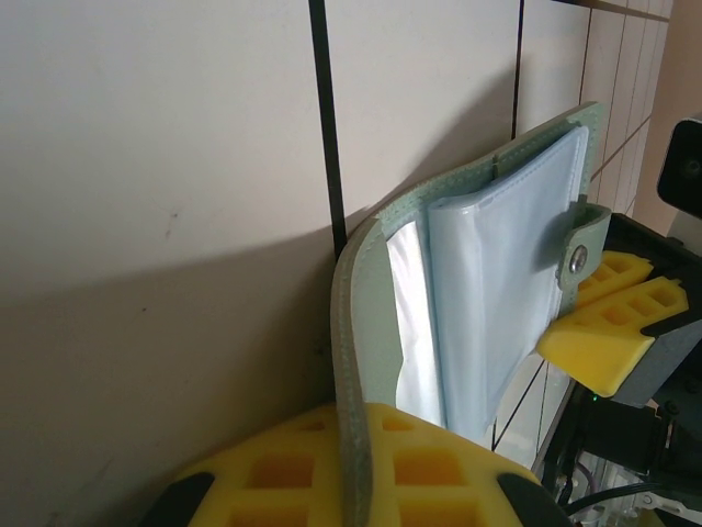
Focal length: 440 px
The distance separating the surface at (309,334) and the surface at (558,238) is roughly 4 inches.
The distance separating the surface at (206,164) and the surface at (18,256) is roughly 1 inch.
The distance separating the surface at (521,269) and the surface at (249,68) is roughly 4 inches.
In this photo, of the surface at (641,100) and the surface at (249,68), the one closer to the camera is the surface at (249,68).
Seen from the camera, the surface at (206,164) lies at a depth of 2 inches.
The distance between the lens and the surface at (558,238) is 6 inches.
